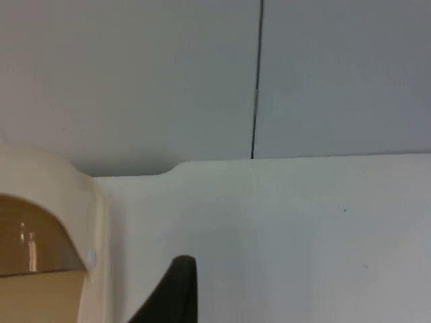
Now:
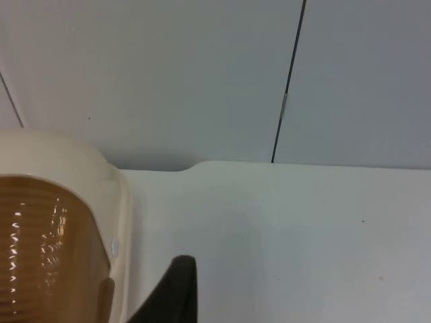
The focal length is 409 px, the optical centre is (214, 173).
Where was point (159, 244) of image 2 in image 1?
[143, 250]
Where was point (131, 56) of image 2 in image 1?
[97, 63]
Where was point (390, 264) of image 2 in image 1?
[374, 249]
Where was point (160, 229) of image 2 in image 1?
[143, 234]
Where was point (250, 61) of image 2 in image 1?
[217, 59]
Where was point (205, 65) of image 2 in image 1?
[173, 66]
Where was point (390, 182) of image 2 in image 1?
[369, 168]
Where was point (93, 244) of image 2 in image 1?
[67, 256]
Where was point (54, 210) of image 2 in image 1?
[22, 226]
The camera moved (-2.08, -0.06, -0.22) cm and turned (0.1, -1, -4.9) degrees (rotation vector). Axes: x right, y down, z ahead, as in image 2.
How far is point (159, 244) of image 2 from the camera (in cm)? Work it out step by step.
Match in image 1: (143, 250)
Lens distortion: small
Without the rotation = (143, 250) rotated by (-0.1, 1, 4.9) degrees = (144, 244)
Shift in x = 144 - 159 = -15 px
Pixels from centre = 144 - 214 = -70 px
Depth = (focal length * move right - pixels from centre * move ahead) / shift = (409 * (-2.08) - (-70) * (-0.22)) / (-15) = (-850.72 - 15.4) / (-15) = -866.12 / (-15) = 57.7 cm
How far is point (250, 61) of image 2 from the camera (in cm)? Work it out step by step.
Match in image 1: (217, 59)
Lens distortion: small
Without the rotation = (217, 59) rotated by (-0.1, 1, 4.9) degrees = (234, 61)
Shift in x = 234 - 250 = -16 px
Pixels from centre = 234 - 214 = 20 px
Depth = (focal length * move right - pixels from centre * move ahead) / shift = (409 * (-2.08) - 20 * (-0.22)) / (-16) = (-850.72 - (-4.4)) / (-16) = -846.32 / (-16) = 52.9 cm
